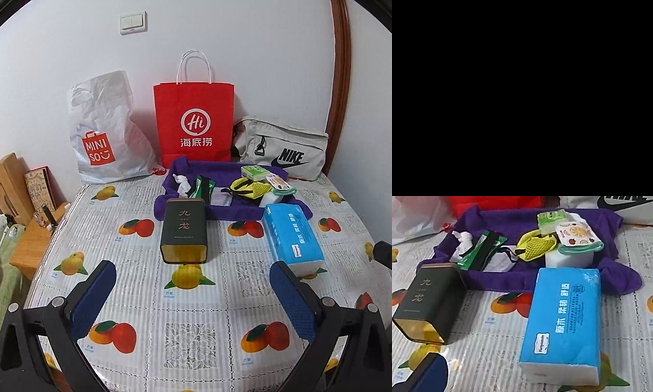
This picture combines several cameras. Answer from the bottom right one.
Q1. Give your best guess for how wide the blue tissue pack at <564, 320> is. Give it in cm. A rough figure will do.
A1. About 9 cm

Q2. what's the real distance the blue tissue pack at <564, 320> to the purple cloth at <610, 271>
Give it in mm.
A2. About 130 mm

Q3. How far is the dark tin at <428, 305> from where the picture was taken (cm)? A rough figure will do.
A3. About 34 cm

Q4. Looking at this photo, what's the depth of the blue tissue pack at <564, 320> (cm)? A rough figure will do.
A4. About 31 cm

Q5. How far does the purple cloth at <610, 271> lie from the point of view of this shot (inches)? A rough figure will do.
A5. About 15 in

